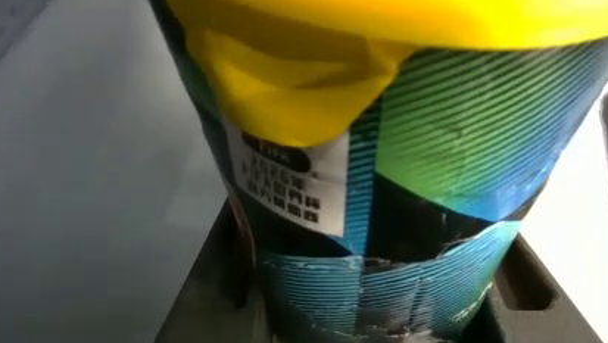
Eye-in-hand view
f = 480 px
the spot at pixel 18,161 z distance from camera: 0.304 m
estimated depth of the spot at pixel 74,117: 0.333 m
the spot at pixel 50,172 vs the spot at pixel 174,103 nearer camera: The spot at pixel 50,172
